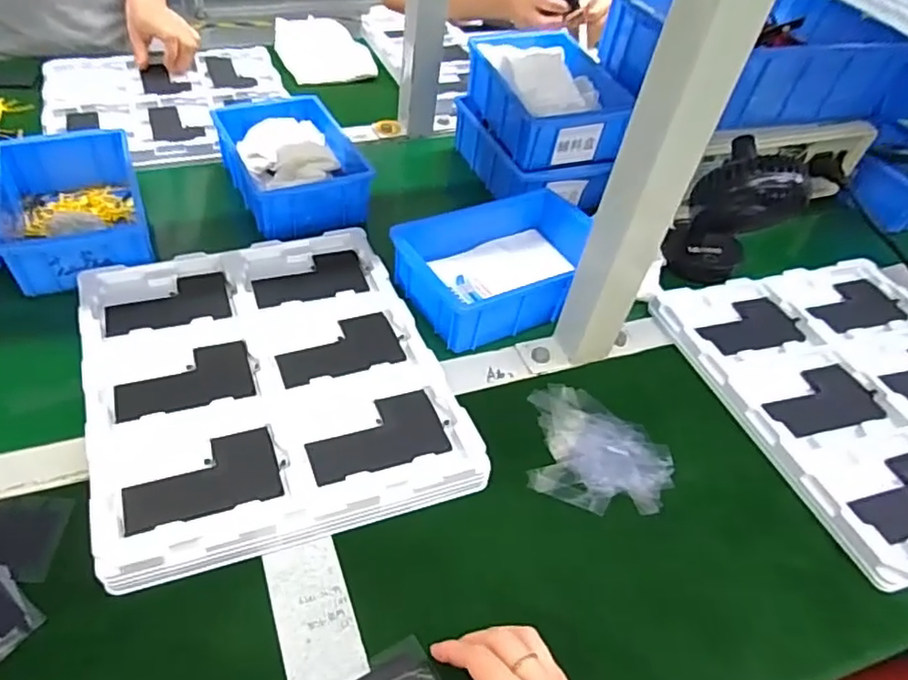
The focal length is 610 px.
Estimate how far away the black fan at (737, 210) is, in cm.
61.7
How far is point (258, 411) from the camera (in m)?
0.497
